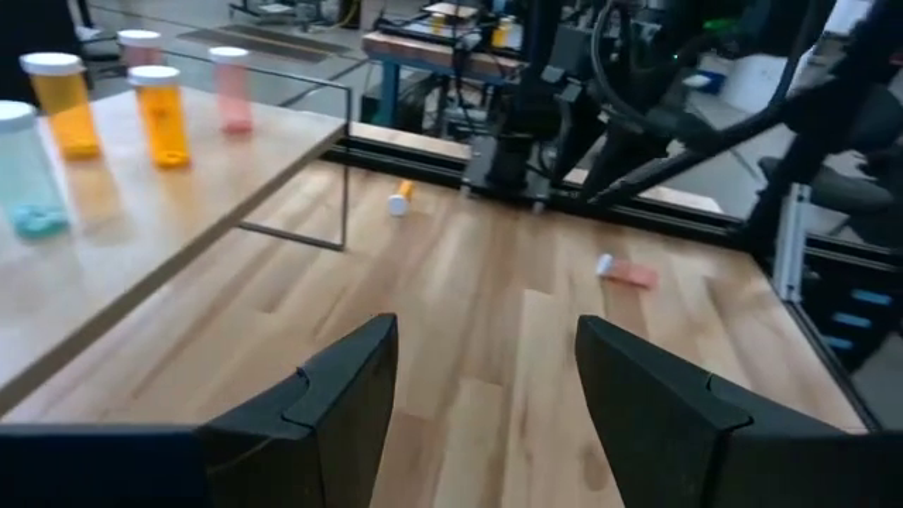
### Compared with panning left, does panning the camera right carry less or more chance of the yellow bottle near column 151, row 78 blocking the middle of the view?
Less

### Of right or left, which half of the picture contains the yellow bottle near column 151, row 78?
Left

### With the camera's leftward direction counted as positive, is the sideways correction the gripper needs to line up with the white round cap near column 133, row 37 positive or negative?
Positive

